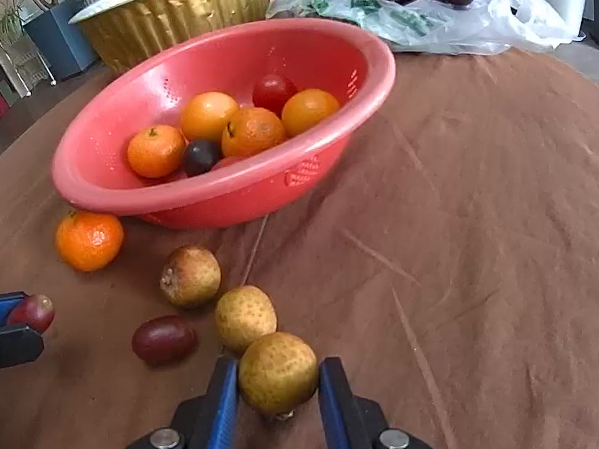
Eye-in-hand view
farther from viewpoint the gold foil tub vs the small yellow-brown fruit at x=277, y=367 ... gold foil tub
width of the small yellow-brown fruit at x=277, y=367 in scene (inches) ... 1.1
